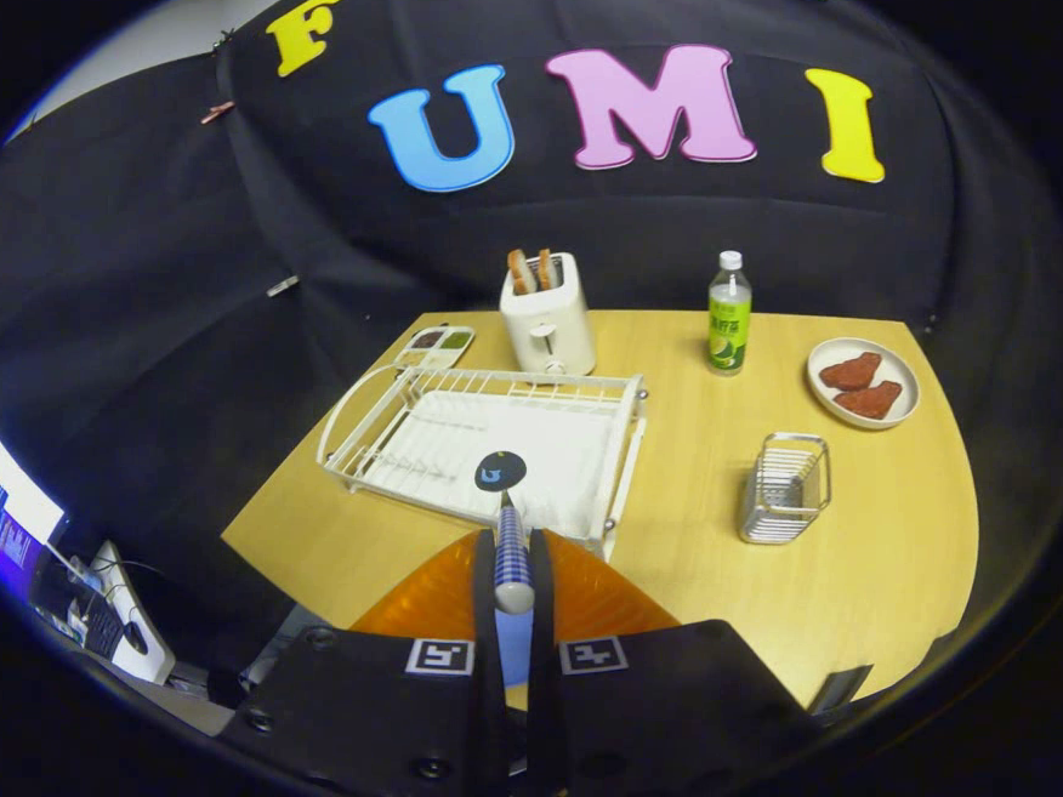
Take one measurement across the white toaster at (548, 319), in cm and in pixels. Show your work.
True span ≈ 12.4 cm
Edges: (508, 330), (586, 309)
Span in the image = sqrt((586 - 508)^2 + (330 - 309)^2) = 81 px
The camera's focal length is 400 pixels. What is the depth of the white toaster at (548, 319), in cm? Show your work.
Distance = focal length * true span / span in the image = 400 * 12.4 / 81 = 61.2 cm
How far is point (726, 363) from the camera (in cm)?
55.8
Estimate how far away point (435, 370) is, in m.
0.657
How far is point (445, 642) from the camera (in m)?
0.065
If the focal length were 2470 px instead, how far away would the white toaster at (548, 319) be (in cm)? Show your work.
Distance = focal length * true span / span in the image = 2470 * 12.4 / 81 = 378.1 cm
